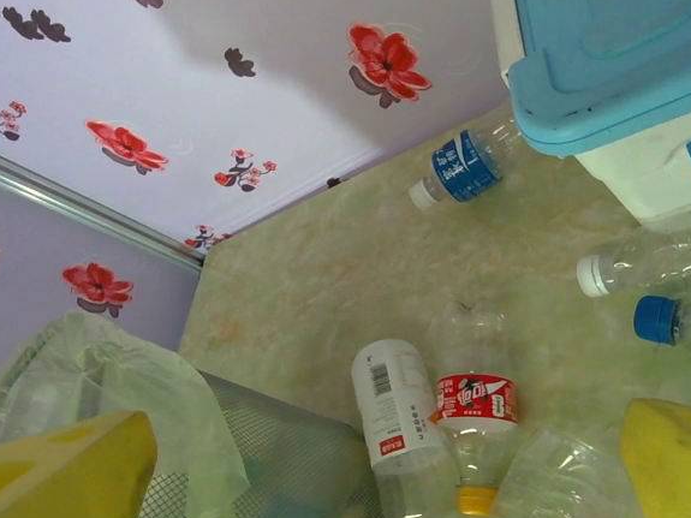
Scanning this photo from bottom to top, which of the blue-labelled bottle seen at column 464, row 168 or the white-labelled bottle seen at column 398, row 411 do you reach last? The blue-labelled bottle.
Sorting detections by x descending, would the blue-labelled bottle seen at column 464, row 168 come after or before an object sitting exactly at the image centre? Before.
